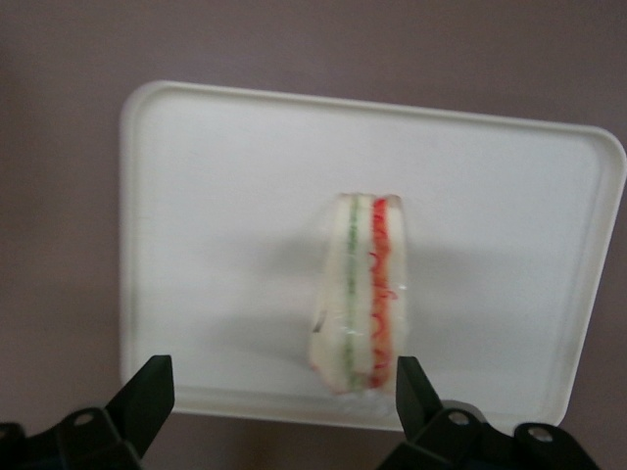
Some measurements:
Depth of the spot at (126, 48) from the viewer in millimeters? 278 millimeters
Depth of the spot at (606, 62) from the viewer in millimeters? 280 millimeters
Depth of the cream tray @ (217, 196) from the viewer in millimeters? 297 millimeters
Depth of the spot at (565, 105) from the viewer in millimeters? 286 millimeters
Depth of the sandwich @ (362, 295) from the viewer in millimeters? 238 millimeters
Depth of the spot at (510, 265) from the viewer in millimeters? 310 millimeters
